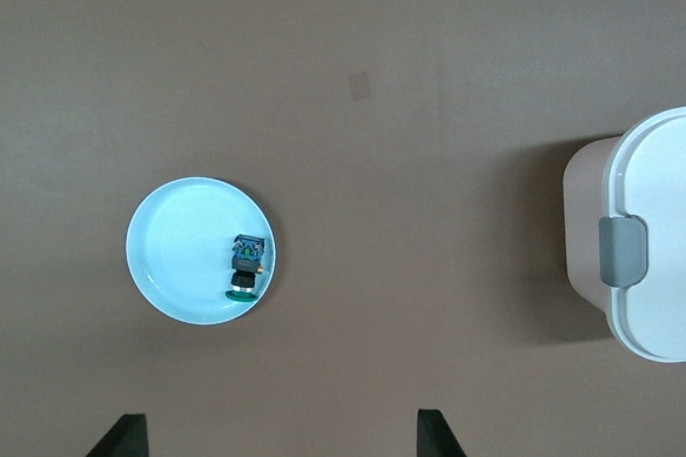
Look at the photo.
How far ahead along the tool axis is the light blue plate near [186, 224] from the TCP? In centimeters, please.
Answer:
Measured along the approach axis, the fingertips are short of the light blue plate near [186, 224] by 41.0 centimeters.
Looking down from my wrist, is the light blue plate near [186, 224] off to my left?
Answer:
yes
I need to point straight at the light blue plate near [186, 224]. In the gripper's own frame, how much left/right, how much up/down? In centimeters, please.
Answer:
The in-plane displacement from the gripper axis to the light blue plate near [186, 224] amounts to 15.0 centimeters left and 5.4 centimeters up.
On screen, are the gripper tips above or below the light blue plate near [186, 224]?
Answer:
The gripper tips appear below the light blue plate near [186, 224] in the 2D image.
